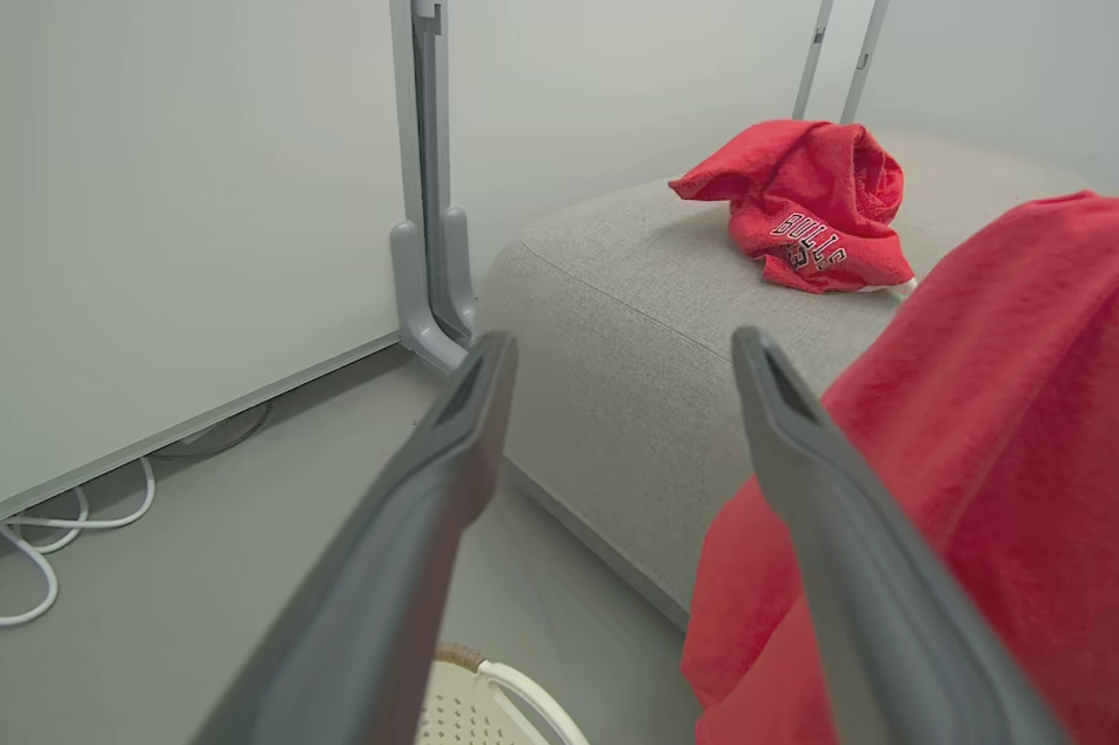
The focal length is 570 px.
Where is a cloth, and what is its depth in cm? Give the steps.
Position in the image: (806, 176)
Edges: (790, 120), (793, 287)
Apparent span = sqrt((793 - 790)**2 + (287 - 120)**2) = 167 px
Physical span ~ 13.7 cm
Depth = focal length * physical span / apparent span = 570 * 13.7 / 167 = 46.8 cm
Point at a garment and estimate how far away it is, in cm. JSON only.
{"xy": [1020, 405], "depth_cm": 14.6}
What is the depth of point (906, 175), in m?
0.714
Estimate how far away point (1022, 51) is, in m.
1.153
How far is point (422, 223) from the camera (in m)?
0.773
